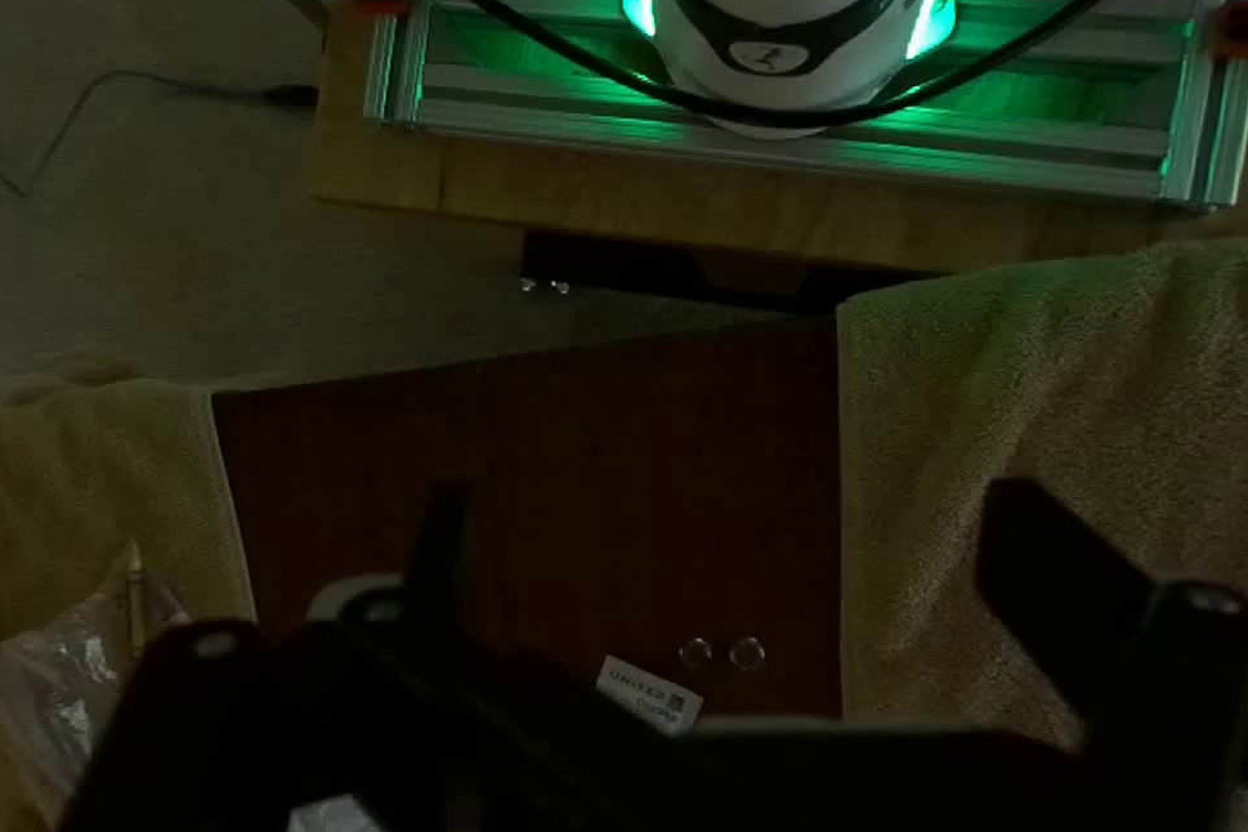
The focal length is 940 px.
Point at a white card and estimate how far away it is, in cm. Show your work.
Pixel: (649, 693)
Opposite edges: (598, 675), (695, 719)
Apparent size = √((695 - 598)² + (719 - 675)²) = 107 px
Physical size ≈ 6.5 cm
Distance from the camera = focal length × physical size / apparent size = 940 × 6.5 / 107 = 57.1 cm
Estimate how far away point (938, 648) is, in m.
0.543
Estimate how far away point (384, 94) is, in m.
0.613
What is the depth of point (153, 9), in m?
1.520
